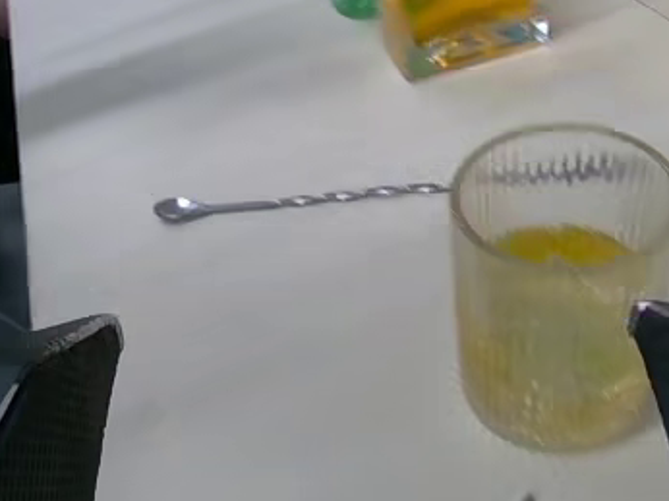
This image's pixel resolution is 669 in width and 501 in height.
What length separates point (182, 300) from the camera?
1.155 ft

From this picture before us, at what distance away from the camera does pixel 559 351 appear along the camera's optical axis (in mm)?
243

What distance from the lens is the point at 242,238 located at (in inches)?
14.90

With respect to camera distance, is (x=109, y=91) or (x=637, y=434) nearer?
(x=637, y=434)

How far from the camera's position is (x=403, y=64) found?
1.491 ft

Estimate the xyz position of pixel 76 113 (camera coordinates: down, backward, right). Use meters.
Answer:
(-0.089, -0.489, -0.168)

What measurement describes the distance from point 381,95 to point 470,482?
25.5cm

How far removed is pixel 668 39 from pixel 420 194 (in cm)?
18.9

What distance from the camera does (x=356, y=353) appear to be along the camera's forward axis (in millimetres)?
316

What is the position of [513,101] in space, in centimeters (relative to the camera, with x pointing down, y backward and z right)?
(-8.2, -42.8, 9.9)

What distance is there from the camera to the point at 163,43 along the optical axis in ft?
1.759

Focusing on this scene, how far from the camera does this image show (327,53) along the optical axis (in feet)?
1.627

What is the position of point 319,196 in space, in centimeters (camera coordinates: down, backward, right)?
(-2.7, -39.1, -0.8)

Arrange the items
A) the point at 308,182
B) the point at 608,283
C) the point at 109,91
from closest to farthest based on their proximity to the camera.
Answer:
the point at 608,283 → the point at 308,182 → the point at 109,91

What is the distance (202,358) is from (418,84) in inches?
8.75

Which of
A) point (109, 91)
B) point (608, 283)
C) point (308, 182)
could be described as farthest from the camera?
point (109, 91)

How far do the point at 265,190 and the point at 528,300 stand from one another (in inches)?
7.93

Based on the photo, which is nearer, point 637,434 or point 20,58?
point 637,434

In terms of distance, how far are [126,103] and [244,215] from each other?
0.152 meters

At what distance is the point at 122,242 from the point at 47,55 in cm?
23.8

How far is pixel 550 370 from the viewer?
0.815 ft

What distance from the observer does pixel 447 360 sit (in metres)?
0.307

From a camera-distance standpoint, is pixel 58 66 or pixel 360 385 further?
pixel 58 66
